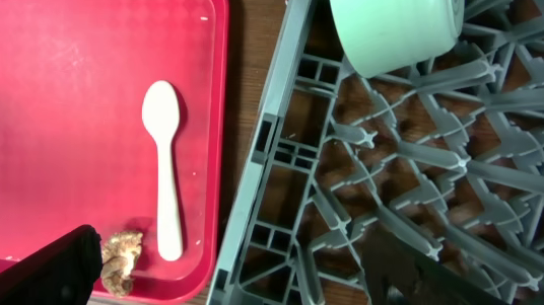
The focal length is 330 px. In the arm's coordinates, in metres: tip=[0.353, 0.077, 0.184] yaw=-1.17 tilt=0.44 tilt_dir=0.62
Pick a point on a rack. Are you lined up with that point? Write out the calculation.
Rack: pixel (315, 195)
Going straight down, the gripper lands at: (247, 182)
Offset right in the picture ≈ 0.052 m
Offset up in the picture ≈ -0.024 m
Picture right, in the arm's axes = (cos(yaw), sin(yaw)) = (cos(-1.17), sin(-1.17)) = (0.390, -0.921)
Picture up, in the arm's axes = (-sin(yaw), cos(yaw)) = (0.921, 0.390)
Move = offset right × picture right + offset up × picture up = 0.052 × (0.390, -0.921) + (-0.024) × (0.921, 0.390) = (-0.002, -0.057) m
New position = tip + move = (0.353, 0.077) + (-0.002, -0.057) = (0.351, 0.020) m
Distance to move = √((-0.002)² + (-0.057)²) = 0.057 m
Lined up (within 0.02 m)? 0.057 ≥ 0.02, so no
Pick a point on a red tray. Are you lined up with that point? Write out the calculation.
Red tray: pixel (31, 62)
Going straight down, the gripper lands at: (247, 182)
Offset right in the picture ≈ -0.210 m
Offset up in the picture ≈ 0.090 m
Picture right, in the arm's axes = (cos(yaw), sin(yaw)) = (cos(-1.17), sin(-1.17)) = (0.390, -0.921)
Picture up, in the arm's axes = (-sin(yaw), cos(yaw)) = (0.921, 0.390)
Move = offset right × picture right + offset up × picture up = -0.210 × (0.390, -0.921) + 0.090 × (0.921, 0.390) = (0.001, 0.229) m
New position = tip + move = (0.353, 0.077) + (0.001, 0.229) = (0.354, 0.306) m
Distance to move = √(0.001² + 0.229²) = 0.229 m
Lined up (within 0.02 m)? 0.229 ≥ 0.02, so no
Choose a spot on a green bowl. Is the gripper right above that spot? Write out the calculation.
Green bowl: pixel (396, 1)
Going straight down, the gripper lands at: (247, 182)
Offset right in the picture ≈ 0.071 m
Offset up in the picture ≈ 0.093 m
Picture right, in the arm's axes = (cos(yaw), sin(yaw)) = (cos(-1.17), sin(-1.17)) = (0.390, -0.921)
Picture up, in the arm's axes = (-sin(yaw), cos(yaw)) = (0.921, 0.390)
Move = offset right × picture right + offset up × picture up = 0.071 × (0.390, -0.921) + 0.093 × (0.921, 0.390) = (0.113, -0.029) m
New position = tip + move = (0.353, 0.077) + (0.113, -0.029) = (0.466, 0.048) m
Distance to move = √(0.113² + (-0.029)²) = 0.117 m
Lined up (within 0.02 m)? 0.117 ≥ 0.02, so no
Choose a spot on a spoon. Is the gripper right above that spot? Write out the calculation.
Spoon: pixel (163, 173)
Going straight down, the gripper lands at: (247, 182)
Offset right in the picture ≈ -0.079 m
Offset up in the picture ≈ -0.011 m, ignoring height (the point only appears above the landing spot because of the viewpoint)
Picture right, in the arm's axes = (cos(yaw), sin(yaw)) = (cos(-1.17), sin(-1.17)) = (0.390, -0.921)
Picture up, in the arm's axes = (-sin(yaw), cos(yaw)) = (0.921, 0.390)
Move = offset right × picture right + offset up × picture up = -0.079 × (0.390, -0.921) + (-0.011) × (0.921, 0.390) = (-0.041, 0.068) m
New position = tip + move = (0.353, 0.077) + (-0.041, 0.068) = (0.312, 0.145) m
Distance to move = √((-0.041)² + 0.068²) = 0.079 m
Lined up (within 0.02 m)? 0.079 ≥ 0.02, so no
